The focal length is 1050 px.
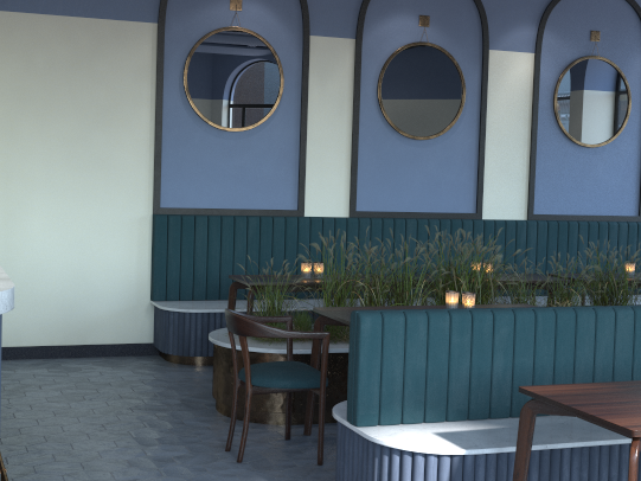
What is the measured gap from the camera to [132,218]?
27.6ft

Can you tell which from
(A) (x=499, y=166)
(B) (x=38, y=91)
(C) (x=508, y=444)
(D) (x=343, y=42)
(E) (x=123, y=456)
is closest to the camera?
(C) (x=508, y=444)

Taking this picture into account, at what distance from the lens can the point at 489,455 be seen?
4.33m

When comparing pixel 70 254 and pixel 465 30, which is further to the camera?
pixel 465 30

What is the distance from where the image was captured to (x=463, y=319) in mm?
4706

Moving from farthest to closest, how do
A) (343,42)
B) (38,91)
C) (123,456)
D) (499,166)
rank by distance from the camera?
(499,166)
(343,42)
(38,91)
(123,456)

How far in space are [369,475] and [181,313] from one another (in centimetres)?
386

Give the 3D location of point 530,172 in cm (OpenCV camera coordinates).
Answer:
(193, -63, 969)

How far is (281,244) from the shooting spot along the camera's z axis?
28.9 feet

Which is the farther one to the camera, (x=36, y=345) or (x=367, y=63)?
(x=367, y=63)

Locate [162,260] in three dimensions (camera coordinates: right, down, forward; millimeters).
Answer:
(-1271, 157, 8451)

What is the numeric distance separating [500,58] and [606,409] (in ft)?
20.5

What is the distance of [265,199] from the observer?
881 cm

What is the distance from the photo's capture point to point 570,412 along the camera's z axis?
3965 mm

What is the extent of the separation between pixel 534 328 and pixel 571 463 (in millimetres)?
658

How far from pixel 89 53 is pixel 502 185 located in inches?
153

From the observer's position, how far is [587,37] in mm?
9826

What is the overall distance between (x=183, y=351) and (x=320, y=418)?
2.80 metres

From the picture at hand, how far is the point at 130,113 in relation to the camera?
8.34 metres

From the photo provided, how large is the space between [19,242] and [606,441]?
5.13 meters

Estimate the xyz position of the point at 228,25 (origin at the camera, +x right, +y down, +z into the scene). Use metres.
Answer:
(-0.76, -1.76, 8.58)

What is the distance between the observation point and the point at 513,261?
9.63 meters

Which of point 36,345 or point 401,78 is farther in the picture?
point 401,78
